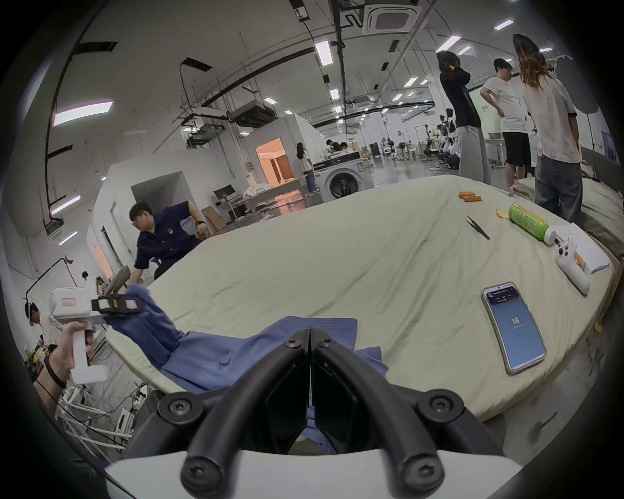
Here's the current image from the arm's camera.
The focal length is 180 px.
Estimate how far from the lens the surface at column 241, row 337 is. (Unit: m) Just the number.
0.34
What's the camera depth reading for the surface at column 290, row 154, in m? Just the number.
6.39
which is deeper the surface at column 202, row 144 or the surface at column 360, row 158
surface at column 202, row 144
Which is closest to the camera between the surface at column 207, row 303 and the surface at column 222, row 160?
surface at column 207, row 303
